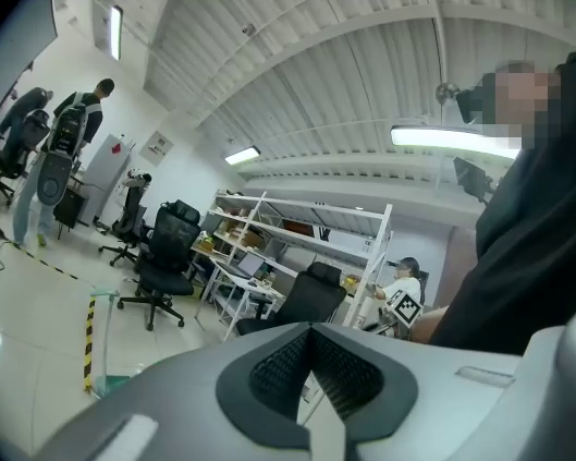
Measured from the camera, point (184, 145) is 3.3 meters away.
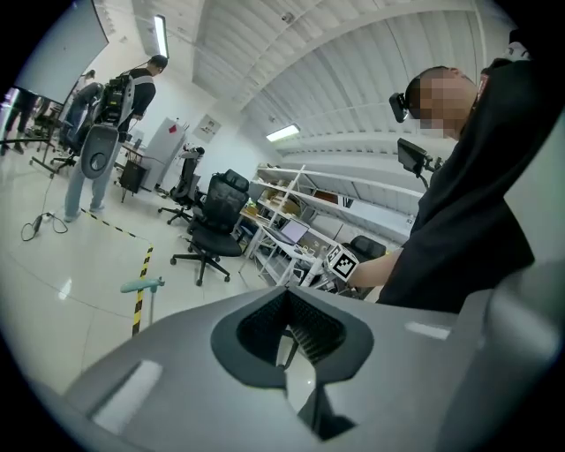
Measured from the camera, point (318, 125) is 2.4 meters away.
